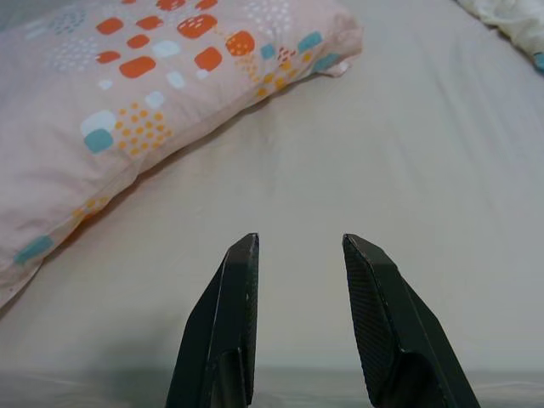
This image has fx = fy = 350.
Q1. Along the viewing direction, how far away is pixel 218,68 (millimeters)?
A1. about 394 millimeters

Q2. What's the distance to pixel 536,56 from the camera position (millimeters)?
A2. about 602 millimeters

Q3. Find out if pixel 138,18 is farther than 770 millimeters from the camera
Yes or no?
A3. no

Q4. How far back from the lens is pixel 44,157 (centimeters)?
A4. about 32.2 centimeters

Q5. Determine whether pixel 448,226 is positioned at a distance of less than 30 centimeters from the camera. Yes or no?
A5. no

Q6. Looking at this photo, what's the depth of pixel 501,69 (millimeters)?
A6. about 588 millimeters

